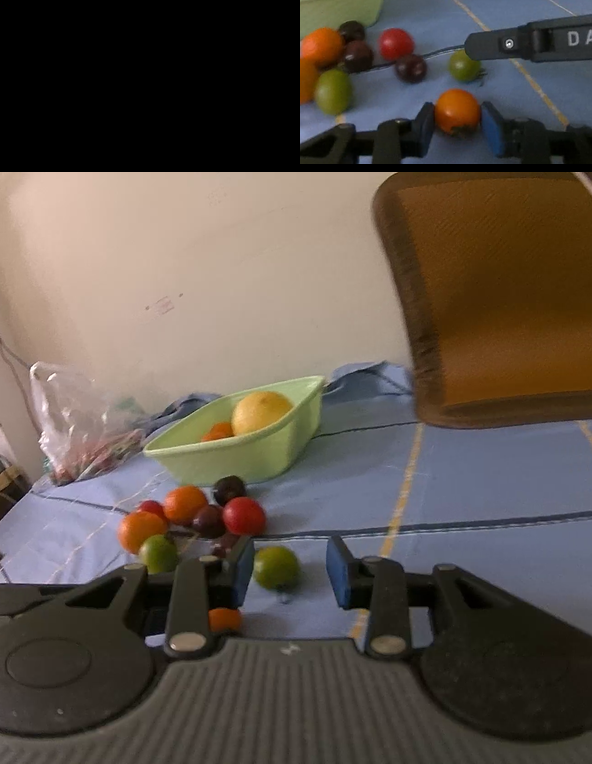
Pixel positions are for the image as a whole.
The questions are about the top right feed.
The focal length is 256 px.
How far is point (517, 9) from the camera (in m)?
0.34
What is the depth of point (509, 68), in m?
0.22
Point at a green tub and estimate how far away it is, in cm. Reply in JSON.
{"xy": [318, 11], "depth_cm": 21.6}
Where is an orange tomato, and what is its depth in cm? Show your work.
Position in the image: (457, 111)
Endpoints: (457, 88), (458, 134)
Span in the image = sqrt((458 - 457)**2 + (134 - 88)**2) = 46 px
Actual span ~ 2.7 cm
Depth = focal length * actual span / span in the image = 256 * 2.7 / 46 = 15.0 cm
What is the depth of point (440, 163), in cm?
13.7
